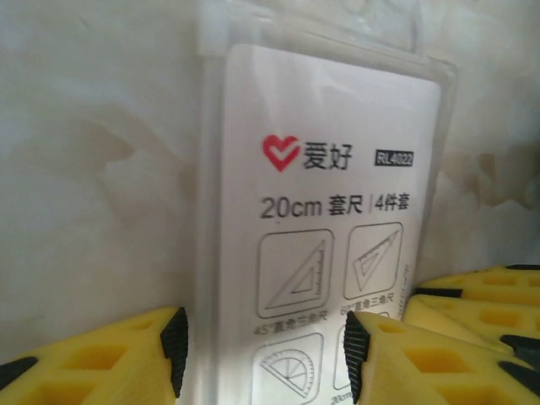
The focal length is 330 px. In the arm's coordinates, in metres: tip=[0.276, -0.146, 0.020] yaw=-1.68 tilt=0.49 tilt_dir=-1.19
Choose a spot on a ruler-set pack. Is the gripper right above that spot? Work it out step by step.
Ruler-set pack: at (325, 194)
Spot straight below the gripper: (256, 313)
Gap right in the picture ~ 0.022 m
Gap up in the picture ~ 0.036 m
Picture right, in the arm's axes = (cos(yaw), sin(yaw)) = (cos(-1.68), sin(-1.68)) = (-0.109, -0.994)
Picture up, in the arm's axes = (-sin(yaw), cos(yaw)) = (0.994, -0.109)
Move = gap right * picture right + gap up * picture up = 0.022 * (-0.109, -0.994) + 0.036 * (0.994, -0.109) = (0.033, -0.026) m
New position = tip + move = (0.276, -0.146) + (0.033, -0.026) = (0.309, -0.172) m
Length of the move = sqrt(0.033**2 + (-0.026)**2) = 0.042 m
Lined up (within 0.02 m)? 0.042 >= 0.02, so no
